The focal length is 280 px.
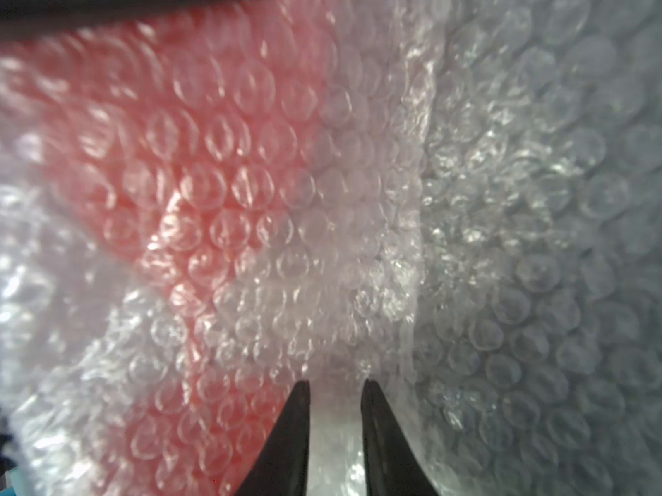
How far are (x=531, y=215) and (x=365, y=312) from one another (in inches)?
2.42

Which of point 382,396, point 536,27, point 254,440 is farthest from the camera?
point 254,440

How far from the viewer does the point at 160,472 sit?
0.105 meters

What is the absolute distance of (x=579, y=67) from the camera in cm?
6.3

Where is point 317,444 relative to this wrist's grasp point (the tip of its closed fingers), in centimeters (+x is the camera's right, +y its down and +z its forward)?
(-0.6, 1.9, 0.8)

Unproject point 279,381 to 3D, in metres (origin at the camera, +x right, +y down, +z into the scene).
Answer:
(-0.020, 0.049, 0.111)

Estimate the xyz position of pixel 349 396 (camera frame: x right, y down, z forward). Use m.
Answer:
(0.007, 0.053, 0.108)

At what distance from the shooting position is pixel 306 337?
4.34 inches

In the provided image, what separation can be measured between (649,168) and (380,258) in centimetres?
7.2

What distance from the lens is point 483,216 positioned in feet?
0.268

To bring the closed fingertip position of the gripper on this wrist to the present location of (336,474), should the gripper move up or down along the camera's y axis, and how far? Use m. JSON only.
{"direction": "down", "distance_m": 0.029}

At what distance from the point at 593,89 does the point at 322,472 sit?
0.444 feet

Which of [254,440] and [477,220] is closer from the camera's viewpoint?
[477,220]

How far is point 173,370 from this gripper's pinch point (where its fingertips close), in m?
0.061

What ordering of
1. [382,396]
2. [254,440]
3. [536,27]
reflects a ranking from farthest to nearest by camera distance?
[254,440] → [382,396] → [536,27]

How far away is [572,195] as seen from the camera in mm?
70

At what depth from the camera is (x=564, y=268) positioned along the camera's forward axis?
0.074 meters

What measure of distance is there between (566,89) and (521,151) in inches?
0.60

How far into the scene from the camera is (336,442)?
0.344ft

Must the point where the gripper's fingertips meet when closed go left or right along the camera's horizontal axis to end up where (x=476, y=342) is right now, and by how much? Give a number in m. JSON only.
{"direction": "right", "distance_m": 0.045}

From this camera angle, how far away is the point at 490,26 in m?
0.070

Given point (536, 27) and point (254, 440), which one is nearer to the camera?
point (536, 27)

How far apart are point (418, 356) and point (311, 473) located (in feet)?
0.186

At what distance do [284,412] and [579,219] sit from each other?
91mm

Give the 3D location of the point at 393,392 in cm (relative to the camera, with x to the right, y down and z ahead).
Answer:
(2.4, 5.0, 10.5)

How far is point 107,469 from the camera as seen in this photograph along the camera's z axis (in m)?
0.100
